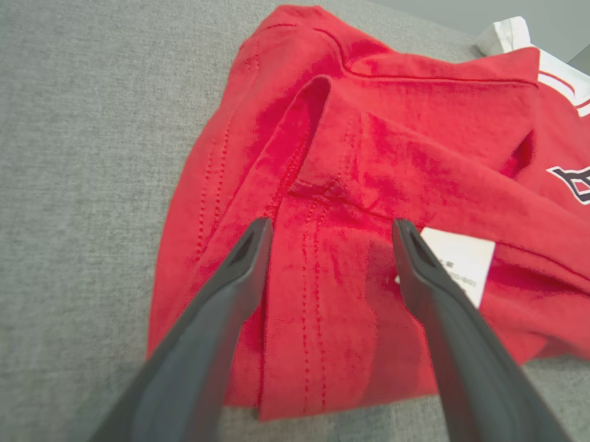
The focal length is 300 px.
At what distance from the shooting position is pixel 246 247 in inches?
3.57

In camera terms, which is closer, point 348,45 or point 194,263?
point 194,263

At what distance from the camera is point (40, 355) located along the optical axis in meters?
0.084

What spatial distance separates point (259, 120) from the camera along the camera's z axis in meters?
0.124

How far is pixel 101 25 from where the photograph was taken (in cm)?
14.0

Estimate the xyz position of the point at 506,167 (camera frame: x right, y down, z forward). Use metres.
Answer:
(0.113, -0.029, 0.150)

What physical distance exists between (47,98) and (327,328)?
0.133 meters

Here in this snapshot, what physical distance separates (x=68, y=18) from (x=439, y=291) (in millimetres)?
189

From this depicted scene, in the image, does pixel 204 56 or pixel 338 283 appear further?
pixel 204 56

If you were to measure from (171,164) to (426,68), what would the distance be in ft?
0.445

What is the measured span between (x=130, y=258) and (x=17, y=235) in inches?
1.29

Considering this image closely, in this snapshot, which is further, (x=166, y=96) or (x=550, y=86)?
(x=550, y=86)

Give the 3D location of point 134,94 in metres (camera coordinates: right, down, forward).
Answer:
(-0.066, -0.052, 0.126)

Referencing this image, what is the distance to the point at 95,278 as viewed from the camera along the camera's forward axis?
9.5 cm

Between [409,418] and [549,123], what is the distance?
0.213 meters

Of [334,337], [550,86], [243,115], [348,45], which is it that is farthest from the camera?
[550,86]

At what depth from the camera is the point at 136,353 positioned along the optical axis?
90 millimetres

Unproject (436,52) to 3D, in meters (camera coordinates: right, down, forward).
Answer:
(0.108, -0.130, 0.217)

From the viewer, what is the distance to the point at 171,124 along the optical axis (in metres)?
0.124

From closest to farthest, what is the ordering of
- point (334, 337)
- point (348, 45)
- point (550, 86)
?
point (334, 337) → point (348, 45) → point (550, 86)

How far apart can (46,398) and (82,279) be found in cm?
3.2

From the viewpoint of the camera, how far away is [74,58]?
0.127 metres

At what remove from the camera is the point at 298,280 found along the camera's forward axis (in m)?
0.105
